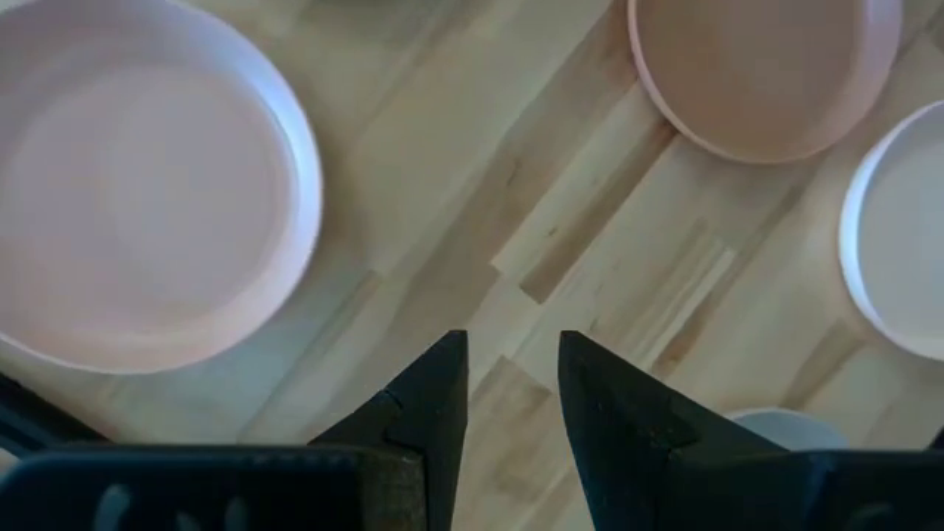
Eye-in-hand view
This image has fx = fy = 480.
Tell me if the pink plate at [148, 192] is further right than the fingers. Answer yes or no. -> no
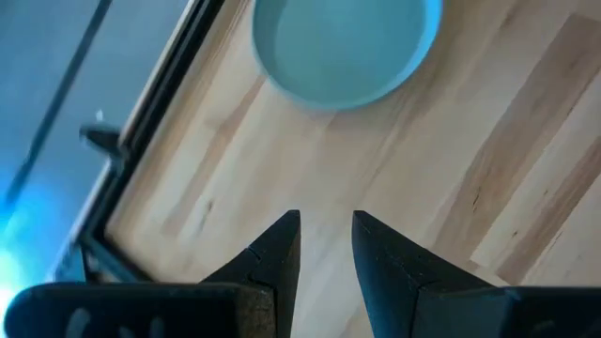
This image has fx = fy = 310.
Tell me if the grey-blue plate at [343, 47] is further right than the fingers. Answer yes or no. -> yes
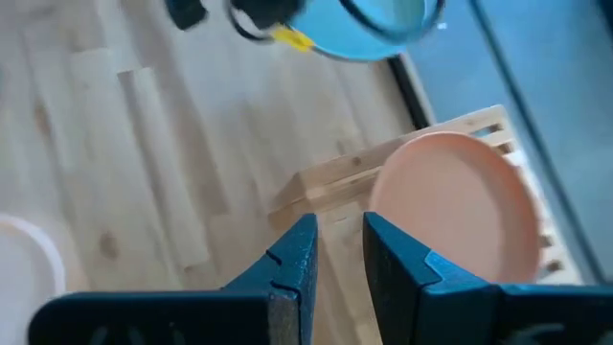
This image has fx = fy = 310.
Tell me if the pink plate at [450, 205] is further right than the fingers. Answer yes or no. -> yes
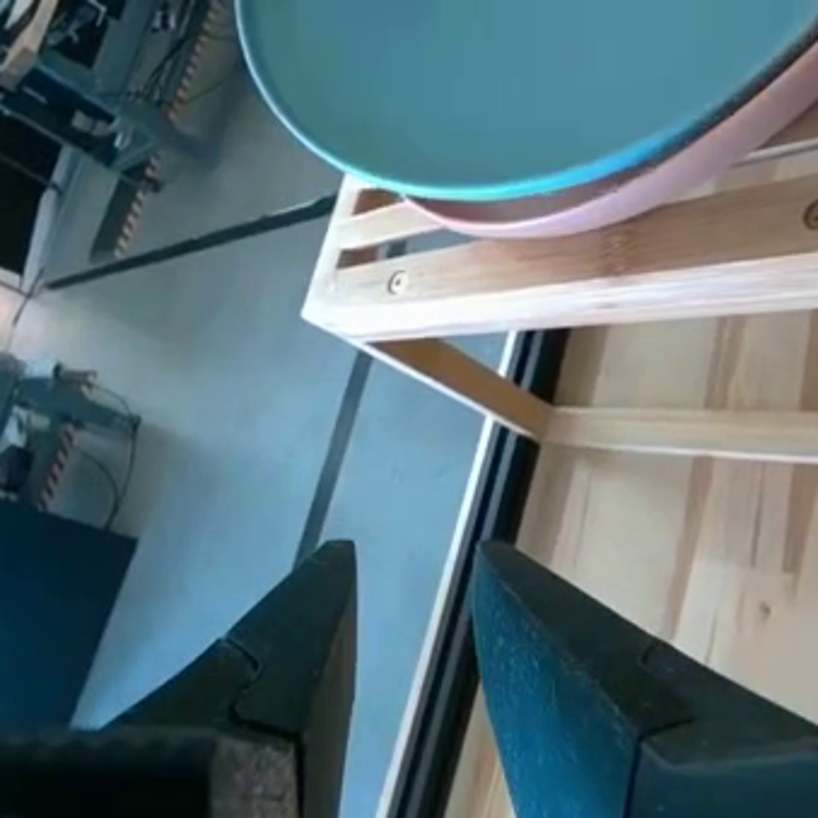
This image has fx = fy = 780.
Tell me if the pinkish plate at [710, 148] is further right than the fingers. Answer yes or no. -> yes
